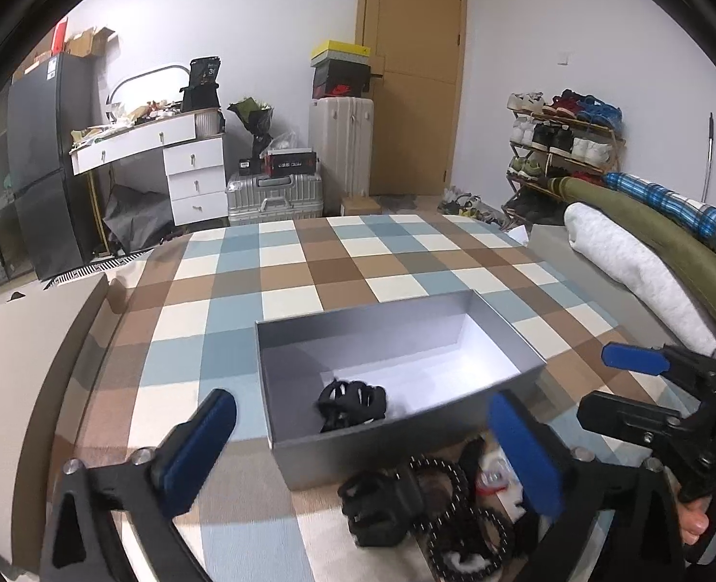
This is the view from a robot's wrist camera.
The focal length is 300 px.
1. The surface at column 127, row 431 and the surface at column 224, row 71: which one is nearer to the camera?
the surface at column 127, row 431
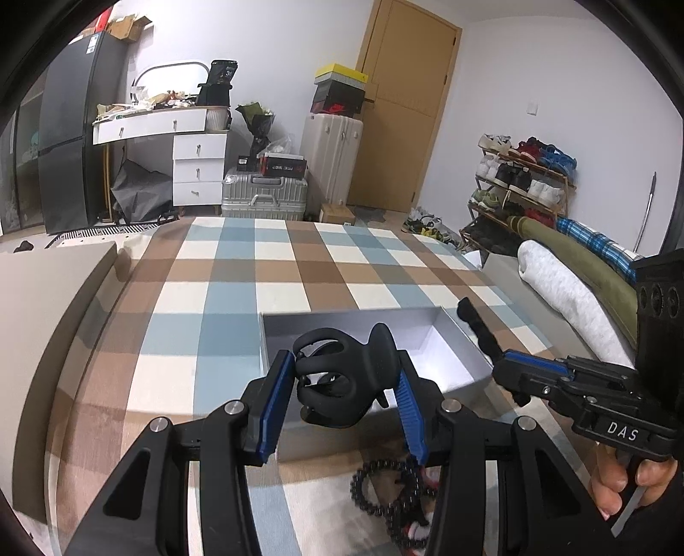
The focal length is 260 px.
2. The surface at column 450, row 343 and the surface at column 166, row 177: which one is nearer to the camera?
the surface at column 450, row 343
